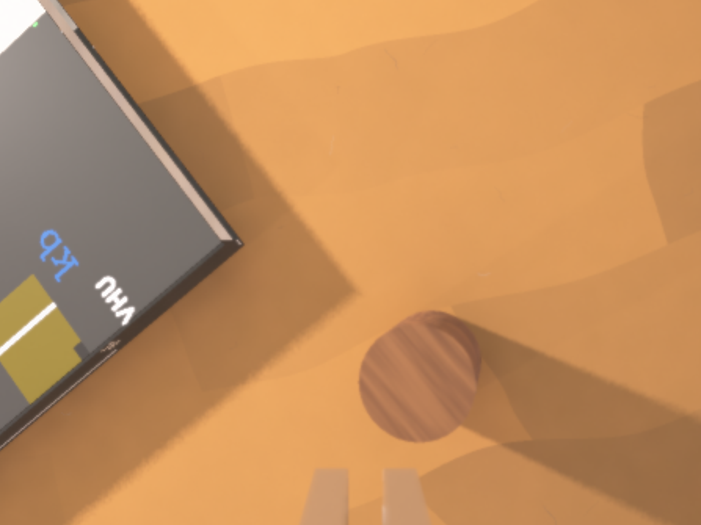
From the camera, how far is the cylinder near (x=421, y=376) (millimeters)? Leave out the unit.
187
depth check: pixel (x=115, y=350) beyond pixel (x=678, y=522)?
Yes.
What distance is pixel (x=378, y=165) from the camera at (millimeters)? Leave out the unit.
229
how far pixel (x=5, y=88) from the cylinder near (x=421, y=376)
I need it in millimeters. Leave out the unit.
164
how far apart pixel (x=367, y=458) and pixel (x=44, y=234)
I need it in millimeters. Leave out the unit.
126
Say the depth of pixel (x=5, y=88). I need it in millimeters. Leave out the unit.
236
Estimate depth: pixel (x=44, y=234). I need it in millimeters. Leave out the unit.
234
